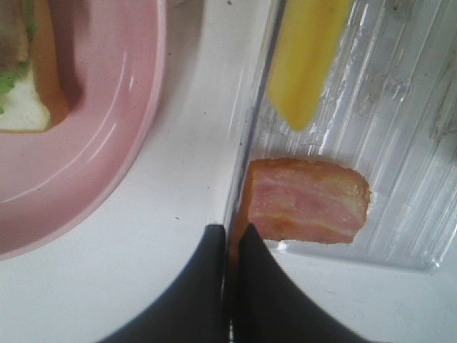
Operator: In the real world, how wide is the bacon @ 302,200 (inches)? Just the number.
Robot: 2.3
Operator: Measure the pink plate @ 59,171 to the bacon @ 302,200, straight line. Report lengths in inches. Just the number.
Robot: 4.4
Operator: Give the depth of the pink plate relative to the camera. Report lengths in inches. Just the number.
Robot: 6.4
